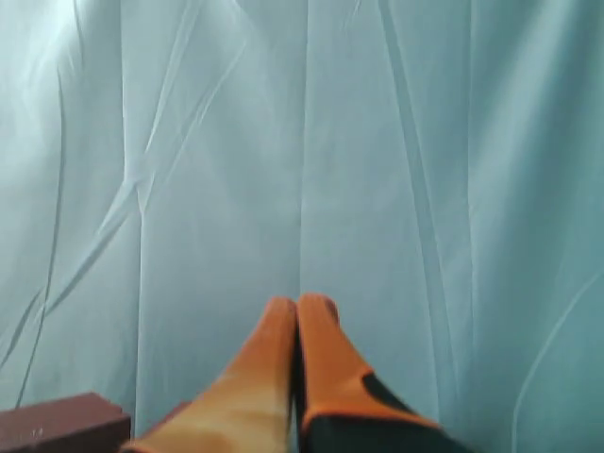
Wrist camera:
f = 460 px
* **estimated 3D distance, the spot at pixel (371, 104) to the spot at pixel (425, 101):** 0.085 meters
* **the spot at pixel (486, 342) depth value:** 0.737 meters
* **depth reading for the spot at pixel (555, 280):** 0.739 meters
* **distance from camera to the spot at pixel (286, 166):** 0.731 meters
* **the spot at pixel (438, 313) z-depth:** 0.735 meters
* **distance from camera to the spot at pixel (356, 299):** 0.730 meters
